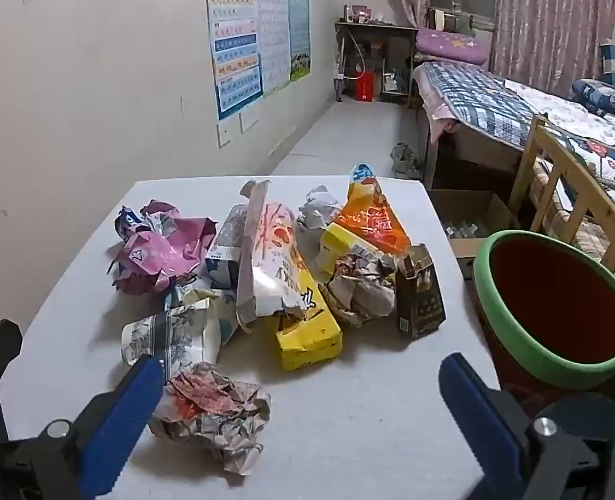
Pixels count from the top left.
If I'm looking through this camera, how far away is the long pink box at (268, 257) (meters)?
0.298 m
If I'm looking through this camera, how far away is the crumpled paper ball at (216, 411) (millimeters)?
206 mm
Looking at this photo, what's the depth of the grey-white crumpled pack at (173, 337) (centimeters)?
27.9 cm
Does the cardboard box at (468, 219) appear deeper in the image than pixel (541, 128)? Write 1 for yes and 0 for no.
1
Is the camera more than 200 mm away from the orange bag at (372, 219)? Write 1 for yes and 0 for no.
1
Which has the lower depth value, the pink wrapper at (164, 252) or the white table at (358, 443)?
the white table
